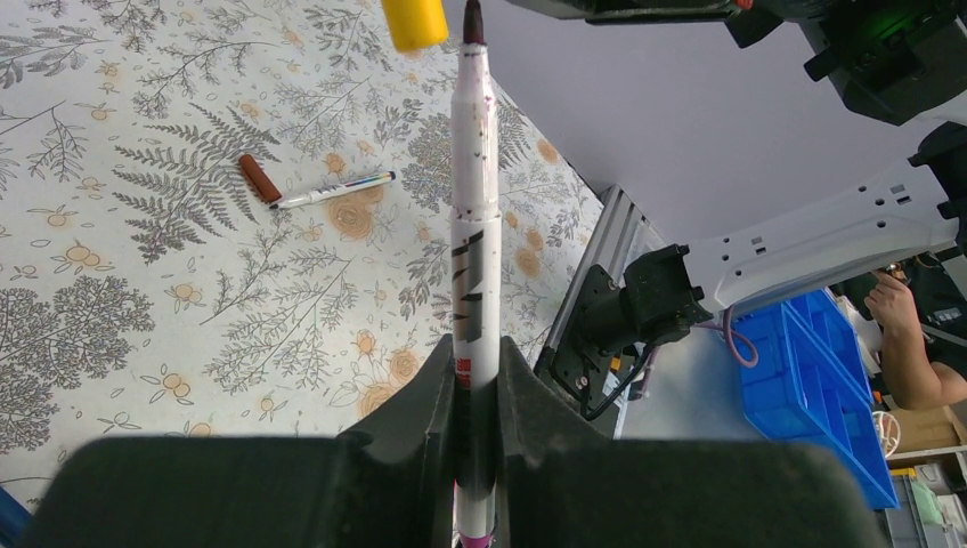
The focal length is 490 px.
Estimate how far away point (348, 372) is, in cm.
37.5
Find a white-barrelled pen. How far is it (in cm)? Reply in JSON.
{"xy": [474, 206], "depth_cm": 8.9}
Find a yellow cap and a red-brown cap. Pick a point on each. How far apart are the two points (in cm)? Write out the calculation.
Yellow cap: at (414, 22), depth ≈ 8.8 cm
Red-brown cap: at (260, 177), depth ≈ 38.5 cm
Difference in the image plane ≈ 16.8 cm
Depth difference = 38.5 - 8.8 = 29.7 cm
Distance = √(difference in the image plane² + depth difference²) = √(16.8² + 29.7²) = 34.1 cm
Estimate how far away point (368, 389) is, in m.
0.381
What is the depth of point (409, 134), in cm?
53.3
